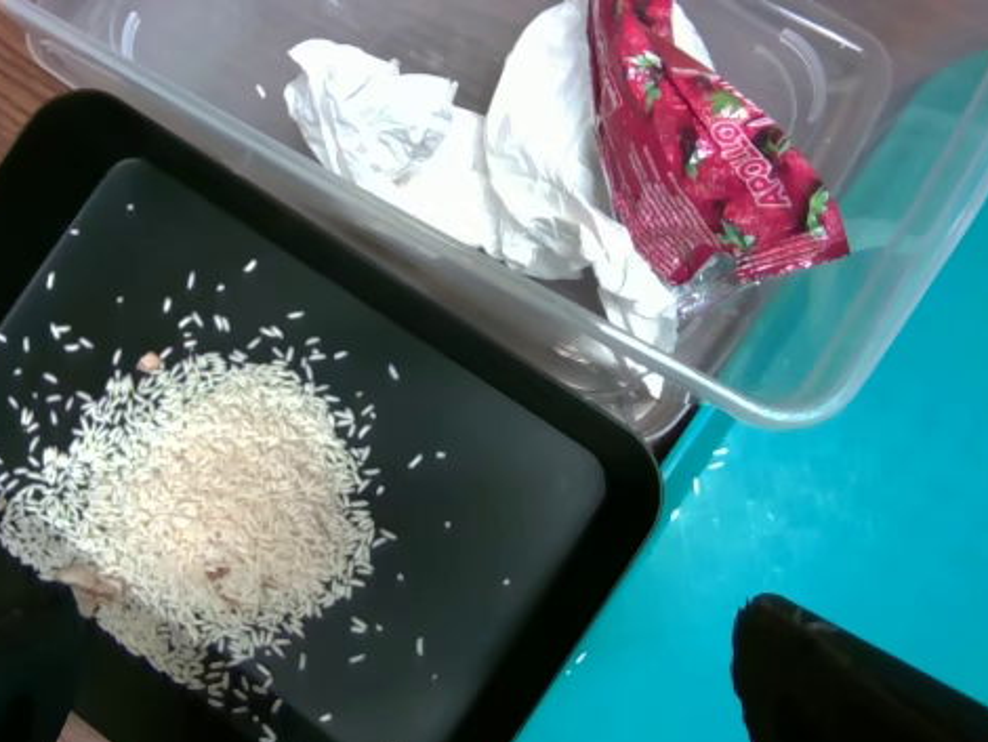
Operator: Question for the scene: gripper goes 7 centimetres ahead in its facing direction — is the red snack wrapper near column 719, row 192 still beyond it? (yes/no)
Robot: yes
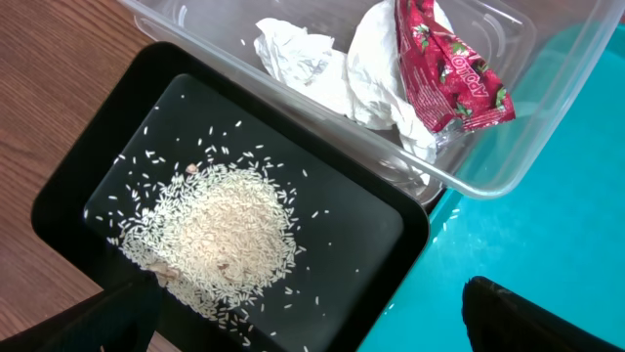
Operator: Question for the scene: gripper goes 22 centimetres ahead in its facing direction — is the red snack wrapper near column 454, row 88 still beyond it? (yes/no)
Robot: no
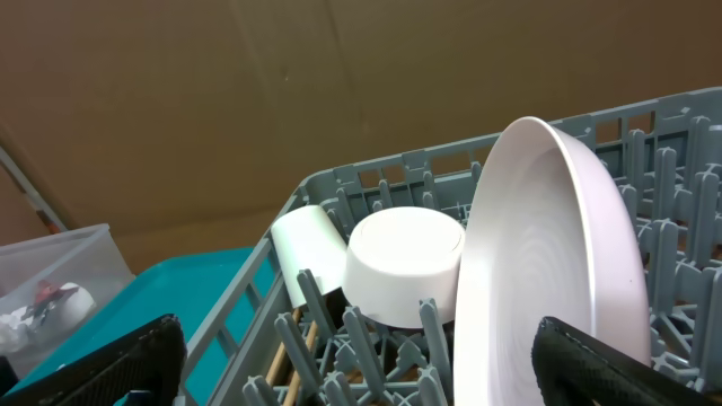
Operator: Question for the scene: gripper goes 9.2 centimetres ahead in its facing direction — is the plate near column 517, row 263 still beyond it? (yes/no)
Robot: yes
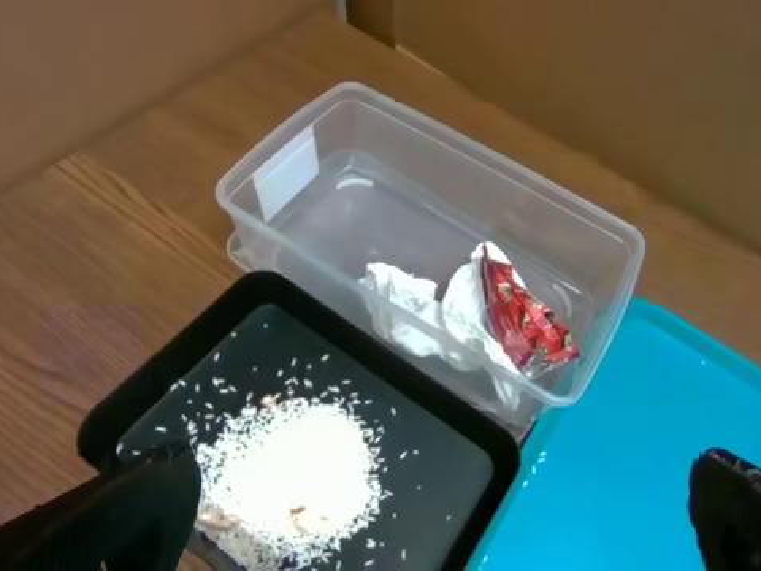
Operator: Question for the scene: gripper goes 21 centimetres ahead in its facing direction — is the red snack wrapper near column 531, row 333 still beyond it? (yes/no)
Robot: yes
